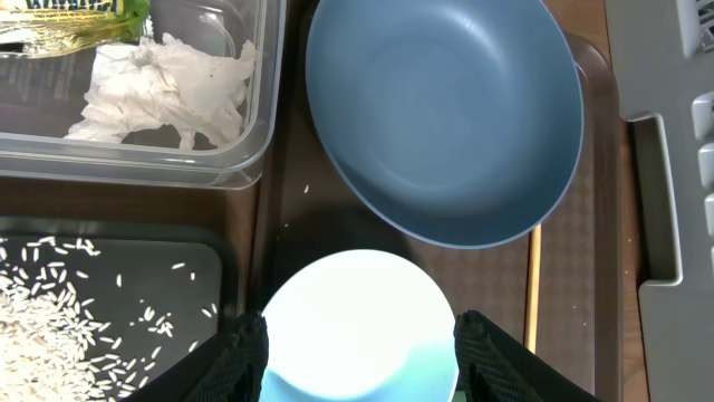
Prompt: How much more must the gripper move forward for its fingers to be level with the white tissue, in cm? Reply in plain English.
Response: 11.7 cm in the pointing direction.

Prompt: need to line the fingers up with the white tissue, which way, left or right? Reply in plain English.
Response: I'm going with left.

